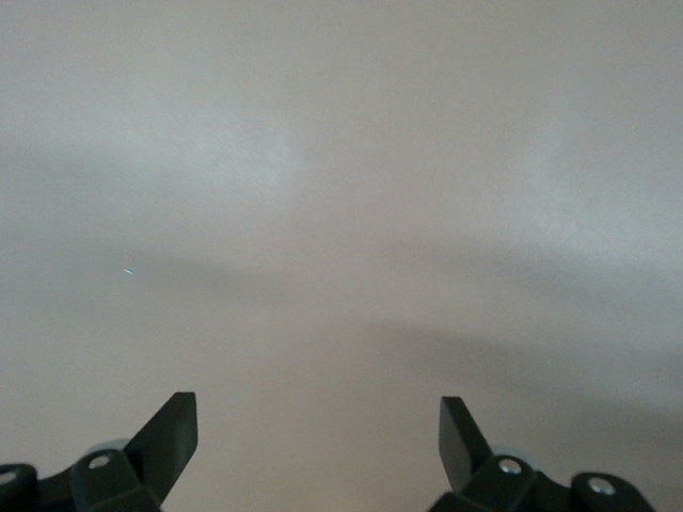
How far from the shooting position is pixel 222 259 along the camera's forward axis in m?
0.38

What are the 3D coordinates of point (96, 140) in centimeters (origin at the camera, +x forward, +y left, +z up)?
(36.8, 22.3, 10.8)

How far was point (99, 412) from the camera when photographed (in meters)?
0.41

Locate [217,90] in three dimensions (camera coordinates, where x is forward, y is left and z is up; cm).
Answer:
(35.5, 11.0, 14.7)

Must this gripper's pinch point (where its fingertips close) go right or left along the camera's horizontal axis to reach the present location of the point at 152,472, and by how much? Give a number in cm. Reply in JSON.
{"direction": "left", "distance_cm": 4.5}

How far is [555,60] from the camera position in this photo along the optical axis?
33.3 cm

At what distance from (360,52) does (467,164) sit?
130 millimetres

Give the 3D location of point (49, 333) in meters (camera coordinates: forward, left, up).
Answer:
(0.397, 0.286, -0.070)

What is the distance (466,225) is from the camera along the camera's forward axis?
35.7 centimetres

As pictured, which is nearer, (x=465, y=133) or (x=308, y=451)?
(x=465, y=133)

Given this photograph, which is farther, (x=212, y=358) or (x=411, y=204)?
(x=212, y=358)

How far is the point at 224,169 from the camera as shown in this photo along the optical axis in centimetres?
36.4

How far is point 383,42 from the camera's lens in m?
0.34

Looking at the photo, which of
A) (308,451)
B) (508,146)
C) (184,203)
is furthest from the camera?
(308,451)

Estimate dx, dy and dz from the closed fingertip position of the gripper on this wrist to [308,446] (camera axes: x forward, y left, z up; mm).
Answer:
(230, 24, -116)

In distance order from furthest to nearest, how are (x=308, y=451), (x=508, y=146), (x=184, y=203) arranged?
(x=308, y=451) > (x=184, y=203) > (x=508, y=146)

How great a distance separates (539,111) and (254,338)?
1.038ft

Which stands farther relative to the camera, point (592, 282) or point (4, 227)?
point (4, 227)

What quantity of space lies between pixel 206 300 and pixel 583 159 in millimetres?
351

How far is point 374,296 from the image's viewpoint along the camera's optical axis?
14.60 inches

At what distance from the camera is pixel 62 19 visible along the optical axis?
1.167 feet

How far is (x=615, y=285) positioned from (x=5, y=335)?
0.57 metres

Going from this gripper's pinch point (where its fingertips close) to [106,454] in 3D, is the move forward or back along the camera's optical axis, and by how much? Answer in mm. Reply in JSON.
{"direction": "back", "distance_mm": 58}

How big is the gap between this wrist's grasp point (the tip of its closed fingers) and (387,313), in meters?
0.21

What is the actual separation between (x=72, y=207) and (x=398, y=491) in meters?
0.41

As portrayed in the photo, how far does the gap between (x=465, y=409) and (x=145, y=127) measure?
35.5 centimetres

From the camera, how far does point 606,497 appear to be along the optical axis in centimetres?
9.1
